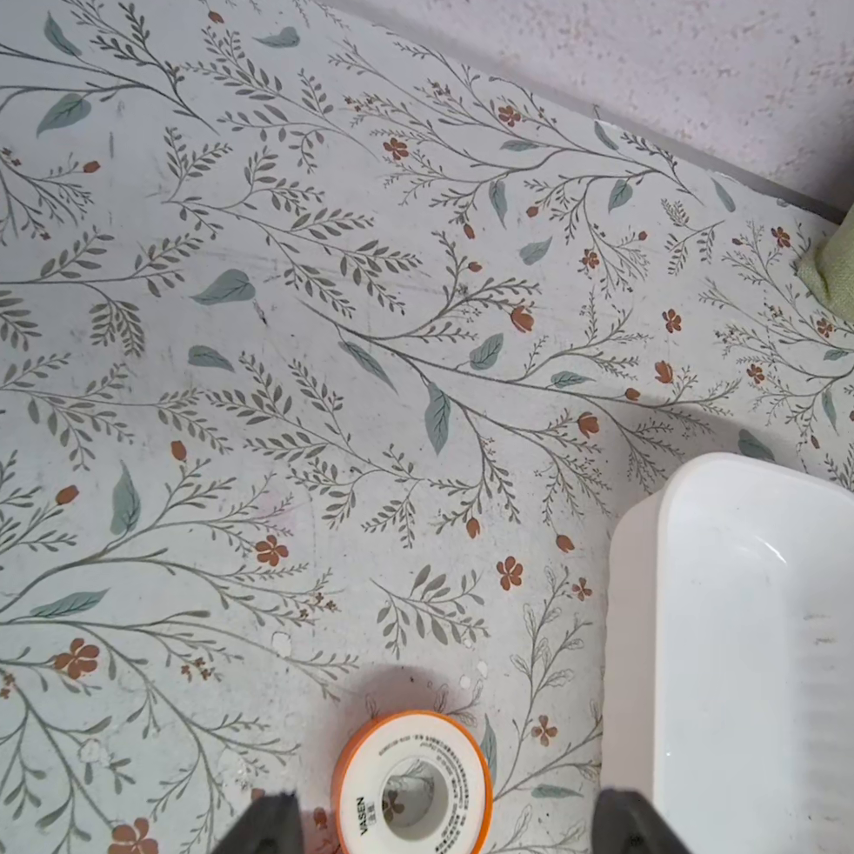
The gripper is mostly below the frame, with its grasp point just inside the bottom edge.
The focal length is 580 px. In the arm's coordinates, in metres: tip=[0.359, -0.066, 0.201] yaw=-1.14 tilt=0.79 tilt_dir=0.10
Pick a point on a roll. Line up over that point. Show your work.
Roll: pixel (413, 778)
Spot straight below the gripper: (331, 722)
Gap right in the picture ≈ 0.040 m
Gap up in the picture ≈ -0.025 m
Picture right, in the arm's axes = (cos(yaw), sin(yaw)) = (cos(-1.14), sin(-1.14)) = (0.418, -0.909)
Picture up, in the arm's axes = (-sin(yaw), cos(yaw)) = (0.909, 0.418)
Move = gap right × picture right + gap up × picture up = 0.040 × (0.418, -0.909) + (-0.025) × (0.909, 0.418) = (-0.006, -0.047) m
Goal = tip + move = (0.359, -0.066) + (-0.006, -0.047) = (0.353, -0.113) m
Distance to move = √((-0.006)² + (-0.047)²) = 0.047 m
Already lined up (within 0.02 m)? 0.047 ≥ 0.02, so no
